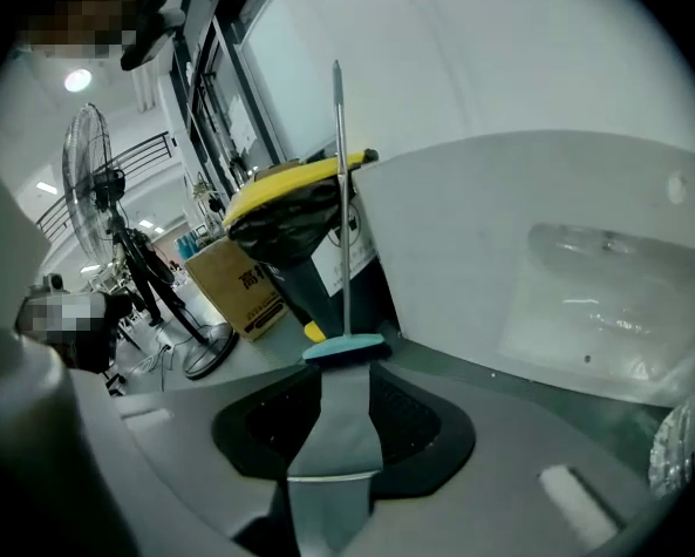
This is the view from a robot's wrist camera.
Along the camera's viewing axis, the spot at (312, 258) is 38 cm out.
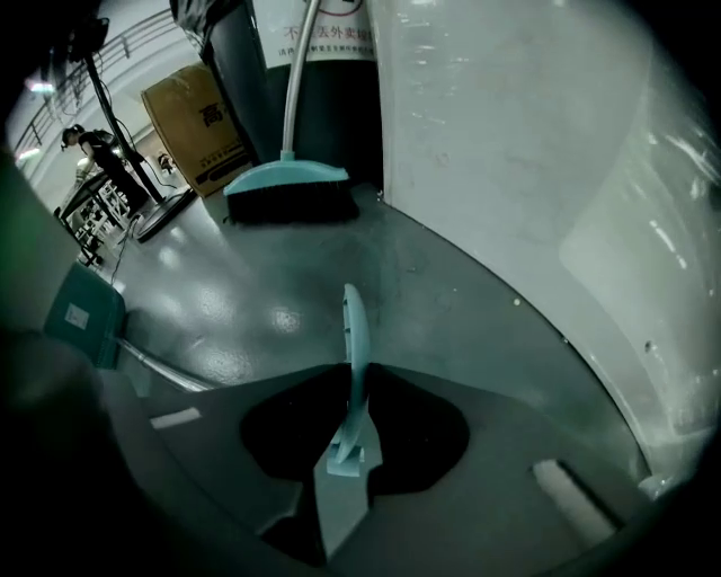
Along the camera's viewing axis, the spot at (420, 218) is 26 cm out.
